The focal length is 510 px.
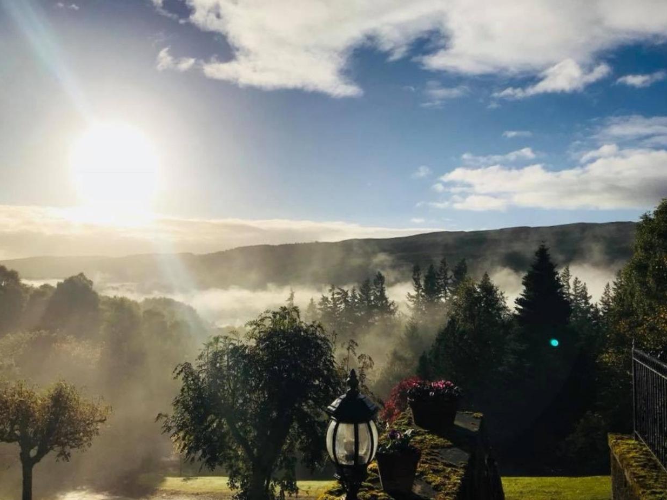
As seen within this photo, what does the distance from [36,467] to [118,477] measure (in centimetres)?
920

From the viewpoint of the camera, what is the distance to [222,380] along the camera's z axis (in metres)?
21.0

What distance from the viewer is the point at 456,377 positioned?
47.2m

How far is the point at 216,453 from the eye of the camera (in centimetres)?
2108

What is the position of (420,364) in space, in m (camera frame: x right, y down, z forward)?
(9.16, 11.98, 53.30)

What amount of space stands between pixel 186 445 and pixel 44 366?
50057mm

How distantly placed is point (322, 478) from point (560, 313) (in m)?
30.4

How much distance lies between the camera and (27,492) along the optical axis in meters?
29.6

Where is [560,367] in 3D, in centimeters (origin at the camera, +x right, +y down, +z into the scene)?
(2301, 1193, 5164)

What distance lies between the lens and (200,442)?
21.0 metres

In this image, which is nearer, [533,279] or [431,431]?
[431,431]

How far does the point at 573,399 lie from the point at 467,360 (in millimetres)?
10373

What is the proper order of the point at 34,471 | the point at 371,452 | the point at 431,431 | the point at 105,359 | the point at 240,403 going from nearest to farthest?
the point at 371,452 → the point at 431,431 → the point at 240,403 → the point at 34,471 → the point at 105,359

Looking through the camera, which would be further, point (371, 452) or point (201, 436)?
point (201, 436)

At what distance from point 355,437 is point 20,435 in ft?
107

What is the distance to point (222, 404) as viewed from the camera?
20750 mm

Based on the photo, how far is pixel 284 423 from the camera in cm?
2084

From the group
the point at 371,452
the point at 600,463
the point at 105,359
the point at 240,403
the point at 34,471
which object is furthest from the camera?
the point at 105,359

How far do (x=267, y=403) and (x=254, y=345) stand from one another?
245 centimetres

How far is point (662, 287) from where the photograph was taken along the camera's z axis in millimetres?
30552

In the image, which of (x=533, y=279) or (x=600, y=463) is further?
(x=533, y=279)

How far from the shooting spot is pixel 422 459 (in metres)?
9.33

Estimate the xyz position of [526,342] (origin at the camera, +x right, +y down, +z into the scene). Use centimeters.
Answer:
(2009, 958, 5289)
